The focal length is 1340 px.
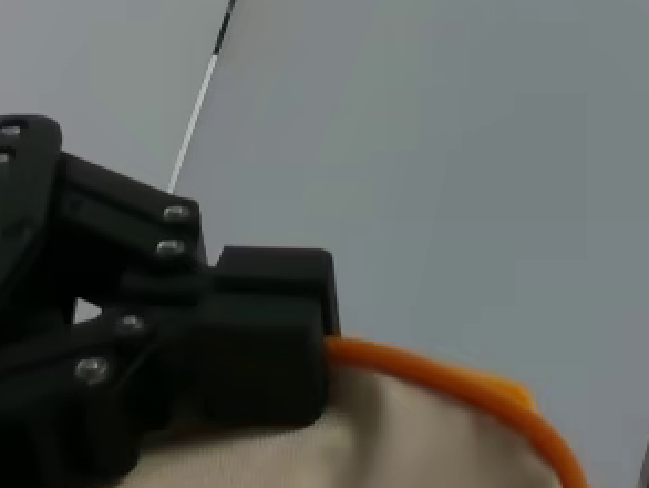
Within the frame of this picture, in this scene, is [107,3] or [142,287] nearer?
[142,287]

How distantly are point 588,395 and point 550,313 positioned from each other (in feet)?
0.155

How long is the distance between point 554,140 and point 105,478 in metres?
0.587

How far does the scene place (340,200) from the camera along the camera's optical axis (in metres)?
0.821

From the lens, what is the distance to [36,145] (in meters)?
0.203

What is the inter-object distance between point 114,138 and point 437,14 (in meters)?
0.243

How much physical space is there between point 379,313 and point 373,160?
0.096 m

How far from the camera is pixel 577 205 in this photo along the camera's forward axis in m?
0.719

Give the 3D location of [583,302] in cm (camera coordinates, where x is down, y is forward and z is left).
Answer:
(3.1, 70.7, -13.7)

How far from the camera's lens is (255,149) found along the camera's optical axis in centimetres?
88.7

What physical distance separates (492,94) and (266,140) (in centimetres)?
18.1

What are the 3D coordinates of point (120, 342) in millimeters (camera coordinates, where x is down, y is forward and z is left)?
(12, 173, 26)

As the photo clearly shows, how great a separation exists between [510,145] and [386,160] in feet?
0.286

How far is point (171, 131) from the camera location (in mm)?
929

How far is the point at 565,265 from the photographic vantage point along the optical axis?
0.716 m

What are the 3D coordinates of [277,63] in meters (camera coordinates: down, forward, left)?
(-0.121, 0.892, 0.031)

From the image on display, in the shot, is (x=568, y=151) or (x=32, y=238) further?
(x=568, y=151)

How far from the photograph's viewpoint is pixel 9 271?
0.180 meters

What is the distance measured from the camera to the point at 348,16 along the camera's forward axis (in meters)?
0.856

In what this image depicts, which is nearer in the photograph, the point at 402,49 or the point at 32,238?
the point at 32,238

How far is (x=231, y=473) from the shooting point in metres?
0.175
